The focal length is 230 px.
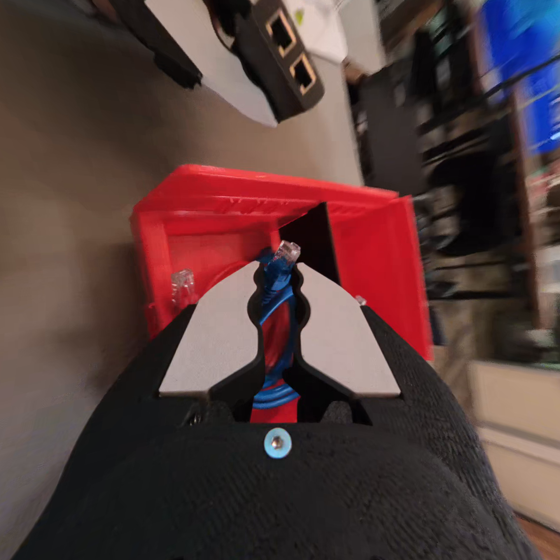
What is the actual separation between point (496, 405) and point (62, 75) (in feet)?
15.900

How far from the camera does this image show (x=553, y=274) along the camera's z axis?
1.345 meters

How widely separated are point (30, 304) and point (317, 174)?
1.101 ft

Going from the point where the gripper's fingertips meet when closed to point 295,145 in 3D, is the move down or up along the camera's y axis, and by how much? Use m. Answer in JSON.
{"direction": "up", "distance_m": 0.175}

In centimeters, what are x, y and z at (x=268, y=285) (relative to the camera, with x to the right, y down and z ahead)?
(-0.7, 0.4, 14.1)

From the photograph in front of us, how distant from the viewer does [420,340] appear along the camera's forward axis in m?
0.305

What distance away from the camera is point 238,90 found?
15.4 centimetres

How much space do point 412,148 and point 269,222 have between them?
1.333 feet

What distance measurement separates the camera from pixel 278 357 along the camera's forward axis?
0.828 feet

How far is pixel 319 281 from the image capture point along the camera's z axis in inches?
4.31

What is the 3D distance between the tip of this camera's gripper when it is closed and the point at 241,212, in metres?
0.075

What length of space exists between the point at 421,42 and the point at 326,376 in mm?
2395

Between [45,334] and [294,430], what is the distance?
7.29 inches

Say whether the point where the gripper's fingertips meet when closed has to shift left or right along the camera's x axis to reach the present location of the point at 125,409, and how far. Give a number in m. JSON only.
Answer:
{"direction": "left", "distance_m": 0.039}

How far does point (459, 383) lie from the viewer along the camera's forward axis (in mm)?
3029

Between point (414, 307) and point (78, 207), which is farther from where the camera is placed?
point (414, 307)

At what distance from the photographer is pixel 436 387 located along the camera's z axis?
0.213ft

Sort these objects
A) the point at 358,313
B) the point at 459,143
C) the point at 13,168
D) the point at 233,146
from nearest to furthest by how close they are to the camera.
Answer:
1. the point at 358,313
2. the point at 13,168
3. the point at 233,146
4. the point at 459,143

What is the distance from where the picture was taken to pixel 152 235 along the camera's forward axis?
15.2 centimetres

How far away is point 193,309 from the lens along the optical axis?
0.304ft

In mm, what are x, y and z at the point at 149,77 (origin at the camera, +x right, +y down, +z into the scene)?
(-115, -178, 206)

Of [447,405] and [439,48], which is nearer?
[447,405]

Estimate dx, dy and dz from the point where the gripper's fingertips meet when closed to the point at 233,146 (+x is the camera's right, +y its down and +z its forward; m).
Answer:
(-0.050, -0.138, 0.112)

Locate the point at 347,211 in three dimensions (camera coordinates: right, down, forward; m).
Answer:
(0.082, -0.082, 0.283)

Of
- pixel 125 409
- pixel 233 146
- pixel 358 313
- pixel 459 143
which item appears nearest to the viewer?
pixel 125 409

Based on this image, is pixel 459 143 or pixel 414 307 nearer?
pixel 414 307

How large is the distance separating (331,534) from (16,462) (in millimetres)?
205
